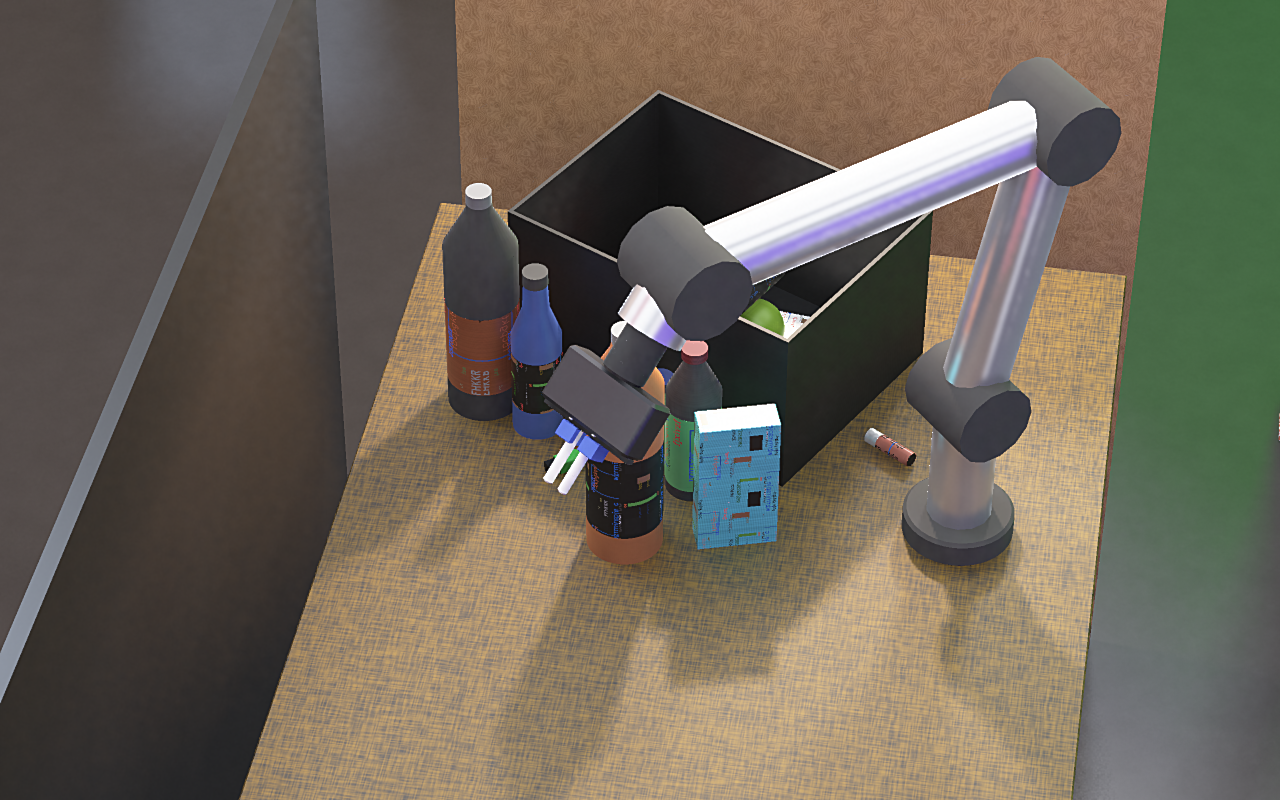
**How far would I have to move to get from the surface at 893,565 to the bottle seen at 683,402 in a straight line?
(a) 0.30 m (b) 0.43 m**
a

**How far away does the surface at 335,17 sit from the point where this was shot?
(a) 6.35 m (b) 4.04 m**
a

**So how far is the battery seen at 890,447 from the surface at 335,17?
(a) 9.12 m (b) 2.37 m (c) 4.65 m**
b

